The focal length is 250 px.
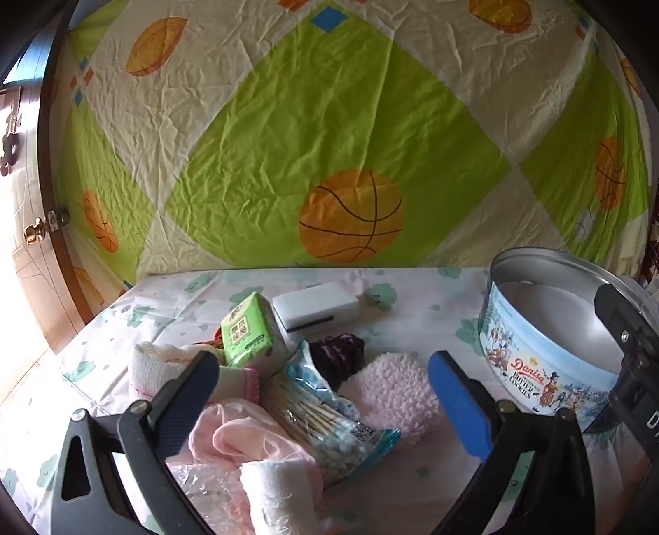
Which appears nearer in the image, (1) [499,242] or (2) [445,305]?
(2) [445,305]

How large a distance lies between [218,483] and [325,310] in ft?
0.642

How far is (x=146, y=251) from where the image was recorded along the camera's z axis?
42.4 cm

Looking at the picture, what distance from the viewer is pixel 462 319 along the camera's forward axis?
10.25 inches

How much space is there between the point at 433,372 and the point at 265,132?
32.2cm

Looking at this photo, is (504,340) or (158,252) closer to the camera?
(504,340)

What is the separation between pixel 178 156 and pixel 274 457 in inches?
15.76

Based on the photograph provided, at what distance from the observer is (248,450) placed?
0.385ft

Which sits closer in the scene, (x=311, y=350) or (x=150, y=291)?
(x=311, y=350)

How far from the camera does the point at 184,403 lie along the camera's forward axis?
0.075 meters

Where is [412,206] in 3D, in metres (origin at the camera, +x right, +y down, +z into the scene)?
(0.124, -0.103, 0.320)

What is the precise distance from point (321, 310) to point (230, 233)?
20.5 centimetres

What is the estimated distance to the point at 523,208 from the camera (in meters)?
0.301

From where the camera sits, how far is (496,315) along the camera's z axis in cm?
18.8

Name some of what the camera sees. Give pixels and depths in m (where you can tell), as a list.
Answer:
- cookie tin (548,354)
- desk (412,325): 0.264 m

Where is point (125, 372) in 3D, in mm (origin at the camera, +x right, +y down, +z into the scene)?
(-231, 107, 215)

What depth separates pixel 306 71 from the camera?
0.772ft

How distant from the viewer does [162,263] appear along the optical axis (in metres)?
0.438
